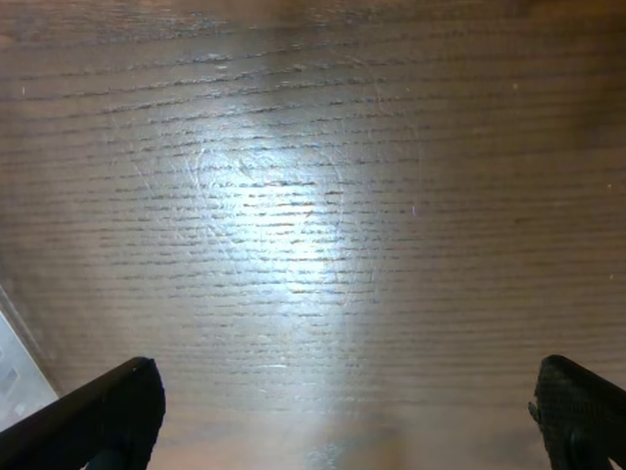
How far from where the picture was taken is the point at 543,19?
10.7 cm

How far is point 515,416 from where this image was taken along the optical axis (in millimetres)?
200

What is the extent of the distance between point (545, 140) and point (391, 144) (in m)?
0.045

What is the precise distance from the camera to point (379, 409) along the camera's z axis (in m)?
0.204

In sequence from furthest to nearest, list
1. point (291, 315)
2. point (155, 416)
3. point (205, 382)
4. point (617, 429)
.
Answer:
point (205, 382) > point (291, 315) > point (155, 416) > point (617, 429)

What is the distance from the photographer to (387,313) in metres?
0.169

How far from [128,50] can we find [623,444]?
140mm

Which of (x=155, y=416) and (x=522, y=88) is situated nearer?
(x=155, y=416)

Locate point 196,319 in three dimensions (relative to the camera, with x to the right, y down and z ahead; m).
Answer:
(-0.046, 0.034, 0.180)

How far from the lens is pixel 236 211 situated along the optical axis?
148mm

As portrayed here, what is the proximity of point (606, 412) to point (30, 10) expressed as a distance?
0.158m

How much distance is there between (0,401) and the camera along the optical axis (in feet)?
0.593

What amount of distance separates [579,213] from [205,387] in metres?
0.170

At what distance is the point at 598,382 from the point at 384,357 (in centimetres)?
11.4

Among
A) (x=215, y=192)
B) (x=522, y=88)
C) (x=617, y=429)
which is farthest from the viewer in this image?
(x=215, y=192)

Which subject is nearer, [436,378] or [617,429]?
[617,429]

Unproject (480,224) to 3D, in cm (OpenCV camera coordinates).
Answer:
(5.5, -0.3, 14.3)

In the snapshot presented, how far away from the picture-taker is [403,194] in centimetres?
13.9

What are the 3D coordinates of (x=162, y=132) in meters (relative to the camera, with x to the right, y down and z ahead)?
(-0.045, -0.031, 0.135)

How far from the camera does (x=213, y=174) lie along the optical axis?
141mm

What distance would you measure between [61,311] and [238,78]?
0.125 metres

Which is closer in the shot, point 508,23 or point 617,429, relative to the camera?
point 617,429

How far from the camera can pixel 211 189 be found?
145mm
